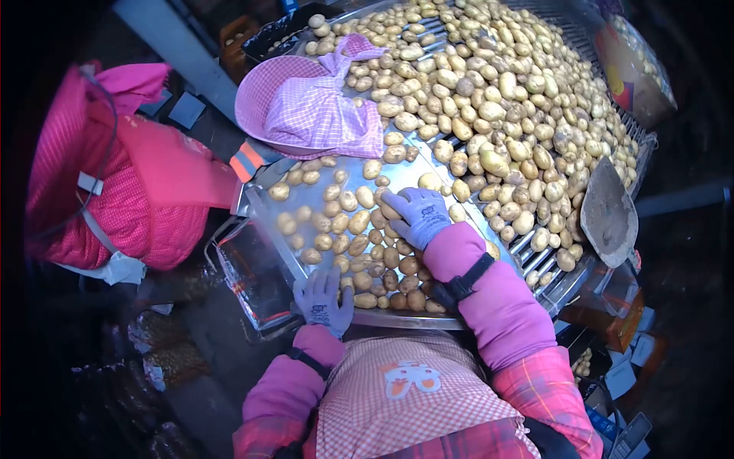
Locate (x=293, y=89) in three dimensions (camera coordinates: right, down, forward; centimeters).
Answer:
(-19.9, -34.1, 41.7)

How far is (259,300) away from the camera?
586 mm

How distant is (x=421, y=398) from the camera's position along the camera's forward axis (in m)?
0.192

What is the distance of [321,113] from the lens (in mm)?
436

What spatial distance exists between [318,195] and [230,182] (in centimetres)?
28.6

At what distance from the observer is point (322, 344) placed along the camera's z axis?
0.365 meters

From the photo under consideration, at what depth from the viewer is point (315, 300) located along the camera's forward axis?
0.421 m

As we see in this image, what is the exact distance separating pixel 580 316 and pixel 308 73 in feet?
5.359

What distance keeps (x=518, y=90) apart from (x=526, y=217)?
0.312 meters

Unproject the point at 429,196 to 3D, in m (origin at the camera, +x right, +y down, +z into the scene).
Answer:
(0.083, -0.080, 0.405)

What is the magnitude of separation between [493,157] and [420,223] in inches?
8.10

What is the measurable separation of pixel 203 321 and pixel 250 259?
1070mm

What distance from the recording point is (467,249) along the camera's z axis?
324 mm

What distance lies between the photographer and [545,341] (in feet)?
0.765

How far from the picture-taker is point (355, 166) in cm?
49.6

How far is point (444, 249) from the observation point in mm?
329

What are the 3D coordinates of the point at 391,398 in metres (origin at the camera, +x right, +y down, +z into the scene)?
(0.010, 0.163, 0.205)

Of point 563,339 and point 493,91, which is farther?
point 563,339

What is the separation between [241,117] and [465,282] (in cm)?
49.7
